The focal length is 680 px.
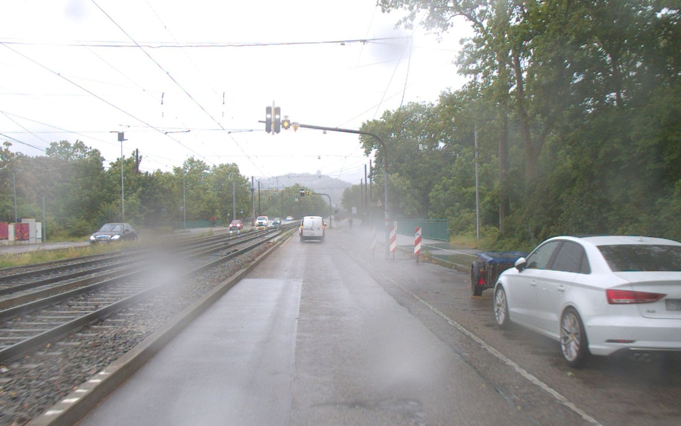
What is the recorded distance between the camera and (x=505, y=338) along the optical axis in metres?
8.98

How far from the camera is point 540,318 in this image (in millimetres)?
8578

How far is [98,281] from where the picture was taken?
17.0m

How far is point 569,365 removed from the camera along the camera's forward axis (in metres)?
7.31

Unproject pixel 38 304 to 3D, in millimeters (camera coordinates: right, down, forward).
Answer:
(-5272, 1516, 11770)

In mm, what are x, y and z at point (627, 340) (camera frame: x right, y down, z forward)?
(2814, 1190, 6717)

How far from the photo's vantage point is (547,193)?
1036 inches

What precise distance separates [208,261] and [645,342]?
20662 mm

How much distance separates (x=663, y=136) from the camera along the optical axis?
16.6 metres

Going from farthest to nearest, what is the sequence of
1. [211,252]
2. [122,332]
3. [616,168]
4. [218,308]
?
[211,252] > [616,168] > [218,308] > [122,332]

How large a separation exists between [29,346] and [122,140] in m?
26.9

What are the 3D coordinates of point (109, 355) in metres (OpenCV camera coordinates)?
(-2.45, 1.44, 7.19)

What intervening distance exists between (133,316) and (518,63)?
56.9 feet

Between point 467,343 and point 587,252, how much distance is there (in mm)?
1891

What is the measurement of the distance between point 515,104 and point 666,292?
19.5 meters

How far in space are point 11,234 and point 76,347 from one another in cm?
3899

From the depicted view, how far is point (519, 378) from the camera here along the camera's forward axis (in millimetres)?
6609

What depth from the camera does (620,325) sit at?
6.77 m

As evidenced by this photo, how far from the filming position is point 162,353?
25.6 feet

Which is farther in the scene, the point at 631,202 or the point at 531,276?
the point at 631,202

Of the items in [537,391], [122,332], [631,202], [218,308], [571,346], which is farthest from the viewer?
[631,202]

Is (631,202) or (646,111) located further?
(631,202)

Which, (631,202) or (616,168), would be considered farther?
(616,168)
